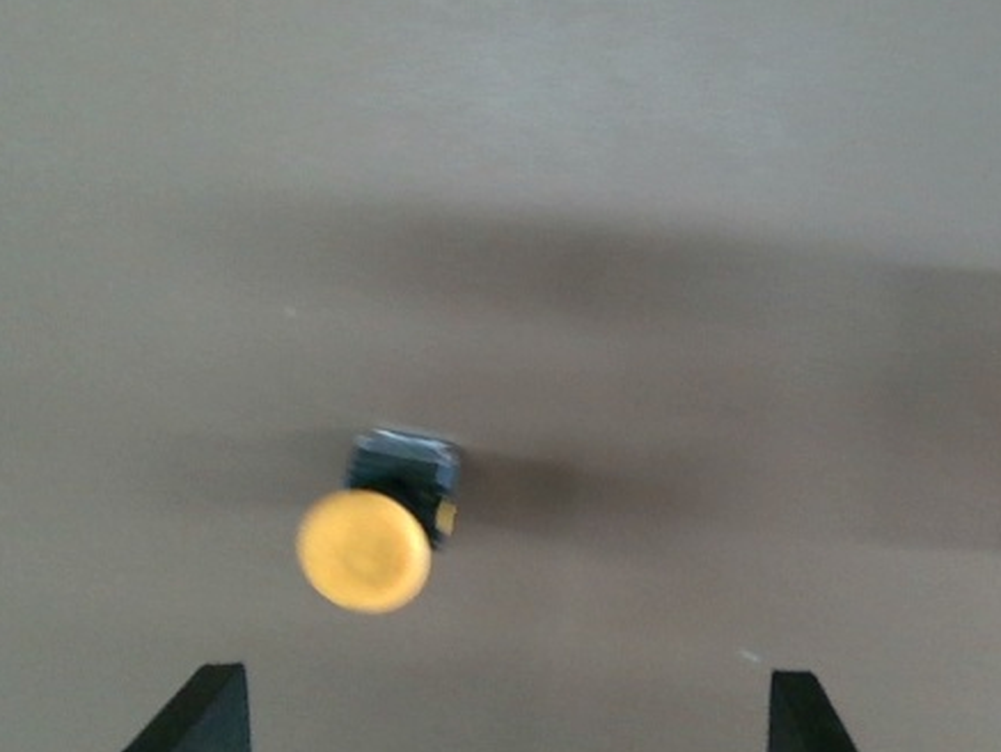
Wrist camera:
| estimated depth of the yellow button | 272 millimetres. |
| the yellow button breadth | 40 millimetres. |
